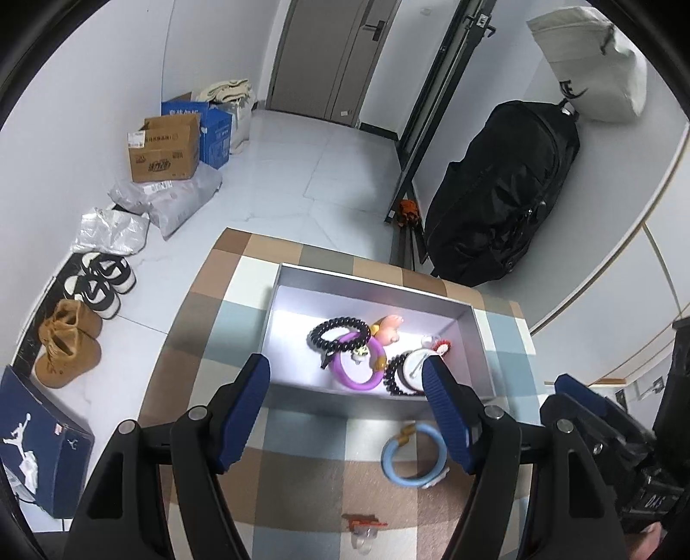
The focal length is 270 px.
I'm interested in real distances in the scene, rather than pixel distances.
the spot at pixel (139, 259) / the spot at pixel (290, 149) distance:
1.10 m.
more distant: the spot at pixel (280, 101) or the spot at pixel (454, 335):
The spot at pixel (280, 101).
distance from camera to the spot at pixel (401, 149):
1.86 m.
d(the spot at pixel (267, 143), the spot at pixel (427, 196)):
1.02 m.
